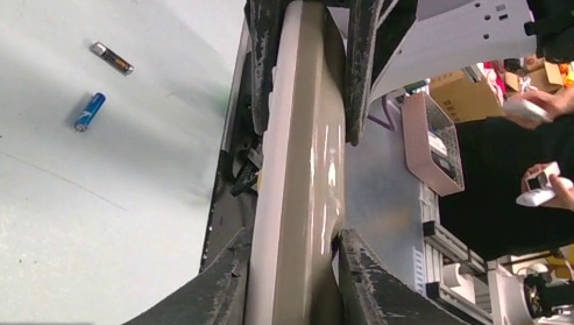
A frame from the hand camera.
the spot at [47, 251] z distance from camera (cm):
40.2
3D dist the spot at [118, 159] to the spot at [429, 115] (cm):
74.0
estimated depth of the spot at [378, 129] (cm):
93.4
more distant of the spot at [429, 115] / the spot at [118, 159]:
spot at [429, 115]
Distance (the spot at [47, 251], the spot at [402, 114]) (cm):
77.6
